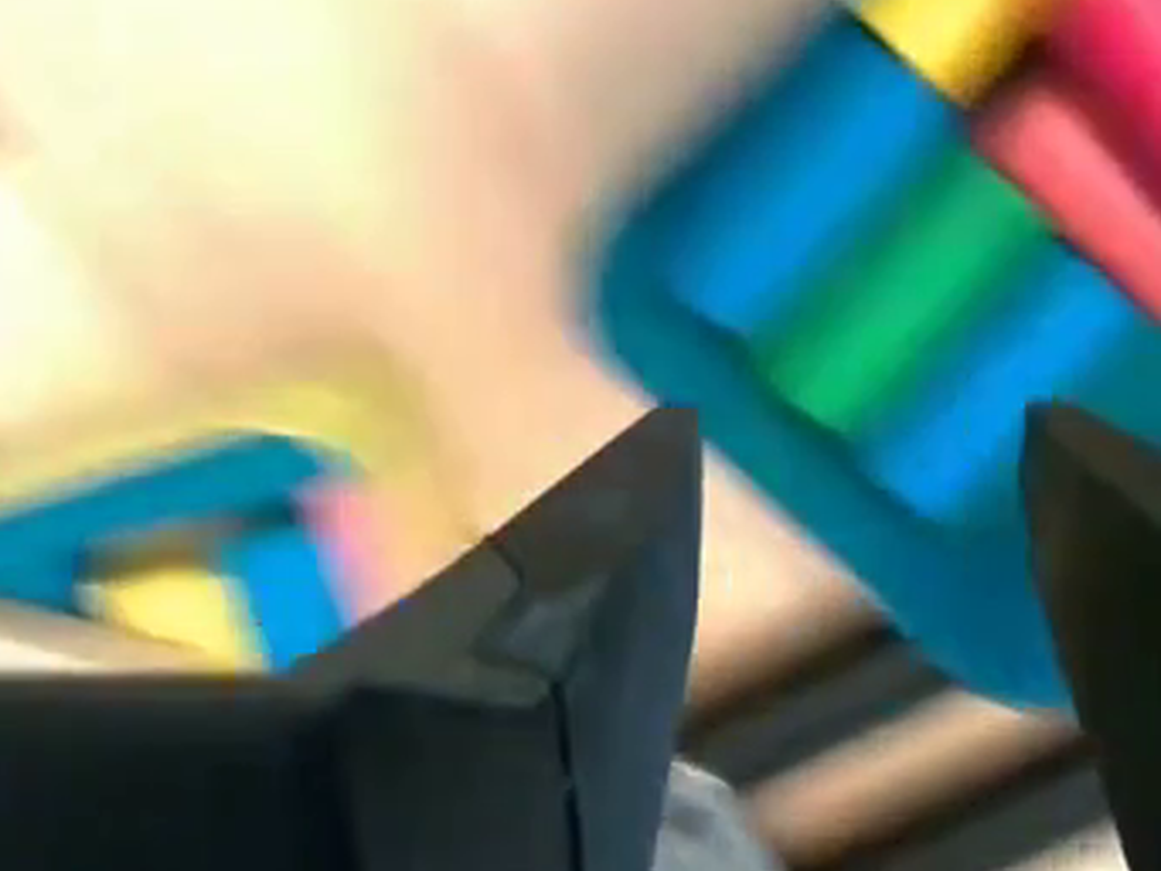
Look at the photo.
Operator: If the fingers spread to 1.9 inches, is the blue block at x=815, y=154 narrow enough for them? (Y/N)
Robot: Y.
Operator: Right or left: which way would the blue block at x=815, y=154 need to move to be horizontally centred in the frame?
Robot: left
